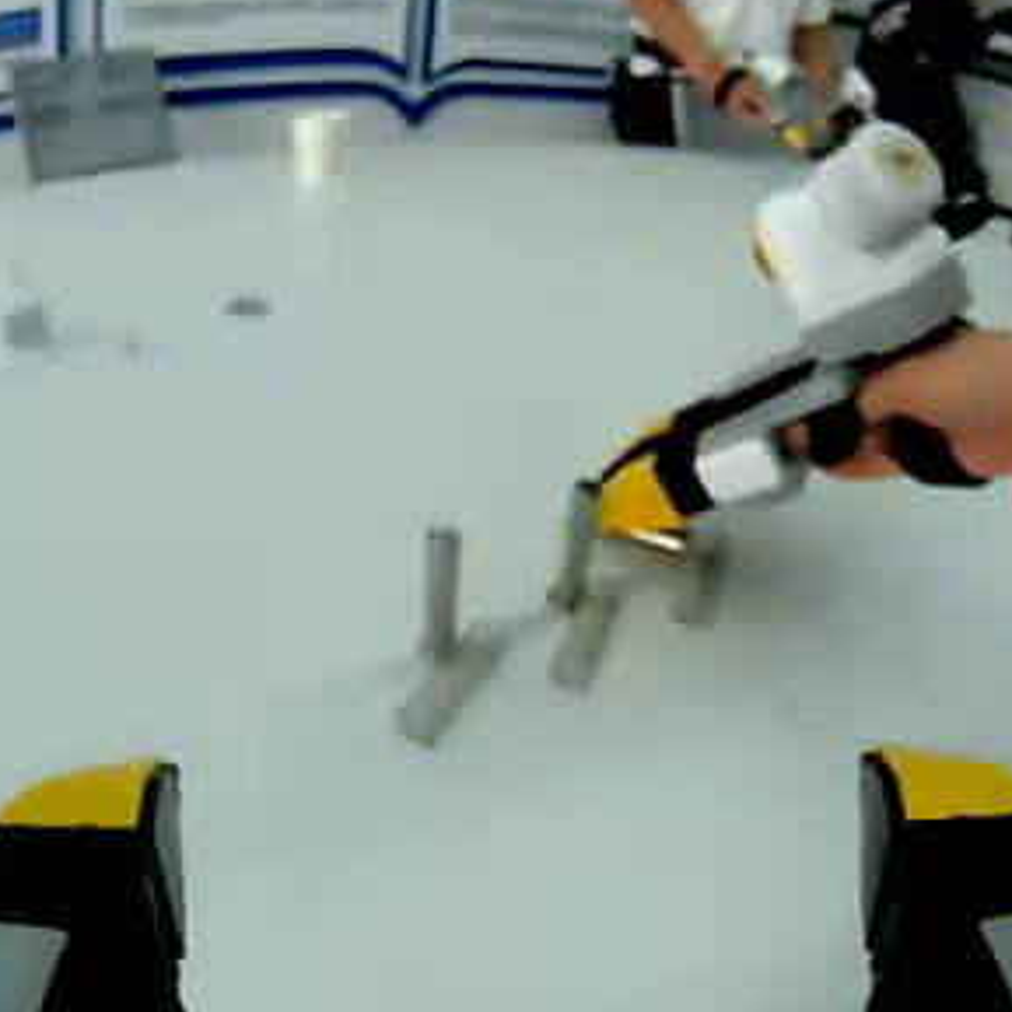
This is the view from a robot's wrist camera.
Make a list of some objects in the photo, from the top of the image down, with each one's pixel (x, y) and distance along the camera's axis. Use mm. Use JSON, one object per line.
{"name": "white paper cup", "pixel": [316, 134], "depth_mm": 866}
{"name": "gray metal cylinder", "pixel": [583, 506], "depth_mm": 269}
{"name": "gray metal cylinder", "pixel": [439, 646], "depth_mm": 258}

